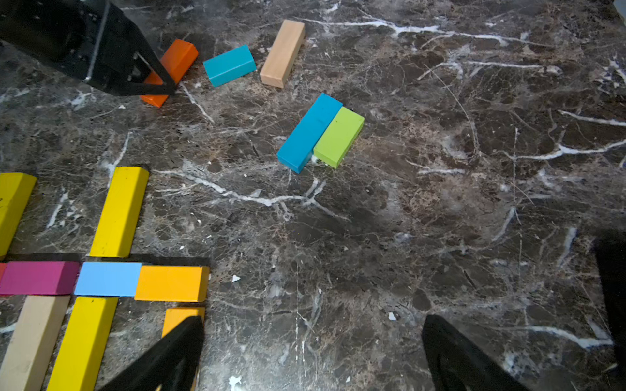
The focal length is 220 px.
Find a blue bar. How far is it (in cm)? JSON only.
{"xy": [294, 155], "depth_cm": 23.5}
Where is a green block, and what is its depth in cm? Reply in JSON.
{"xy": [340, 135], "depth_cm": 24.0}
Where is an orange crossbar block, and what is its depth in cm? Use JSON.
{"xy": [181, 54], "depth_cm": 28.3}
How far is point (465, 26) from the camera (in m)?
0.293
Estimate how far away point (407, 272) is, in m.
0.208
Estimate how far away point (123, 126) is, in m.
0.276
